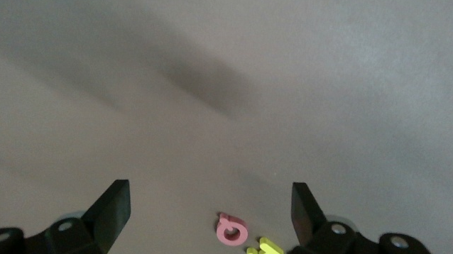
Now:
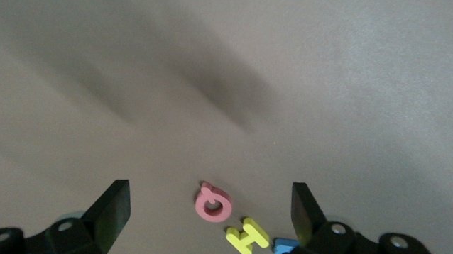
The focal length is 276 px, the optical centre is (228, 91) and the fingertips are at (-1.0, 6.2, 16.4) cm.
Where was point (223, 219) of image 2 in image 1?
[242, 242]
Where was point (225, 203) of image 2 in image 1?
[241, 229]
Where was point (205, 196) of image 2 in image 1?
[224, 225]
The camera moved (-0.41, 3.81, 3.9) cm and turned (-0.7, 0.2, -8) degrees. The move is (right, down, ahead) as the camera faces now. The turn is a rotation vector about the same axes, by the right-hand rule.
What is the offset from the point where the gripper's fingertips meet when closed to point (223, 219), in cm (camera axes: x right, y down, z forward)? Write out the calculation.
Same point in image 1: (242, 242)
Lens distortion: small
Without the rotation = (242, 242) rotated by (0.7, -0.2, 8) degrees = (220, 238)
Disparity in y = 238 - 219 = 19 px
Pixels from centre = 238 - 91 = 147 px
Depth = (focal length * move down - pixels from centre * move ahead) / disparity = (276 * 3.81 - 147 * 3.9) / 19 = (1051.56 - 573.3) / 19 = 478.26 / 19 = 25.2 cm
Right of the camera = (x - centre x) * depth / focal length = (223 - 228) * 25.2 / 276 = -0.5 cm
Down from the camera = (y - centre y) * depth / focal length = (219 - 91) * 25.2 / 276 = 11.7 cm
From the fingertips = (right, down, depth) - fingertips = (-0.5, 11.7, 25.2) - (-1.0, 6.2, 16.4) = (0.5, 5.5, 8.8) cm
Is that point where the fingertips would close? no
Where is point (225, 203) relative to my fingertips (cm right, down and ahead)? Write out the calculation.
Same point in image 1: (241, 229)
Lens distortion: small
Without the rotation = (241, 229) rotated by (0.7, -0.2, 8) degrees = (221, 225)
Disparity in y = 225 - 203 = 22 px
Pixels from centre = 225 - 91 = 134 px
Depth = (focal length * move down - pixels from centre * move ahead) / disparity = (276 * 3.81 - 134 * 3.9) / 22 = (1051.56 - 522.6) / 22 = 528.96 / 22 = 24.0 cm
Right of the camera = (x - centre x) * depth / focal length = (225 - 228) * 24.0 / 276 = -0.3 cm
Down from the camera = (y - centre y) * depth / focal length = (203 - 91) * 24.0 / 276 = 9.7 cm
From the fingertips = (right, down, depth) - fingertips = (-0.3, 9.7, 24.0) - (-1.0, 6.2, 16.4) = (0.7, 3.5, 7.6) cm
Is that point where the fingertips would close? no
